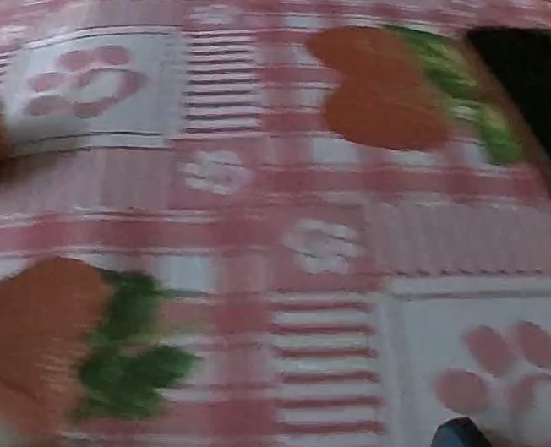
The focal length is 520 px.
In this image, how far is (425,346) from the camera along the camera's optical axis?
0.419ft

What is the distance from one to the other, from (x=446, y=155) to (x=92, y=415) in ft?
0.44

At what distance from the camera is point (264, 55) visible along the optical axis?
19.5cm

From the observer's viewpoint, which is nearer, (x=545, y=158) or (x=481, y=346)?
(x=481, y=346)

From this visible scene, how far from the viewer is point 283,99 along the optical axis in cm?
17.9

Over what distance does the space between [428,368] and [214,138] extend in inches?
3.80

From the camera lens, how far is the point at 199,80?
184mm

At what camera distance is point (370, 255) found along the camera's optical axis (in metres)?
0.14

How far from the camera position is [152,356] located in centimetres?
12.1

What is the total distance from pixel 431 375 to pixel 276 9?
0.545ft

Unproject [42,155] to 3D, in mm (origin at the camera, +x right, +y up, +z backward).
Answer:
(-76, 24, -159)

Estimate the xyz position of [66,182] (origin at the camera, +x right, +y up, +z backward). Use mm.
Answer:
(-64, 14, -152)

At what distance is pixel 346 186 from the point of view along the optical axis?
6.19 inches

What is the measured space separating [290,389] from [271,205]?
5.5 cm

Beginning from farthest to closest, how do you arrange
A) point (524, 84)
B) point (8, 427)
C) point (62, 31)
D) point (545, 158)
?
point (62, 31)
point (524, 84)
point (545, 158)
point (8, 427)

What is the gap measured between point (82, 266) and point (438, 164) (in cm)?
11.5

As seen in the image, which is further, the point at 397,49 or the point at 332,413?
the point at 397,49

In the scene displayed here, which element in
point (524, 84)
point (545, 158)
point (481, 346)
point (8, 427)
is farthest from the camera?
point (524, 84)

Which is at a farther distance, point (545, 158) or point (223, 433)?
point (545, 158)

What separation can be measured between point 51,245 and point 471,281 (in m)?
0.12

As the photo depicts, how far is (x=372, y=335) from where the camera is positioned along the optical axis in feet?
0.42

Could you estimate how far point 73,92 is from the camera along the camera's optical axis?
17.7cm

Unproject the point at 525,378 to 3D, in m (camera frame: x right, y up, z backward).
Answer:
(0.068, -0.039, -0.123)
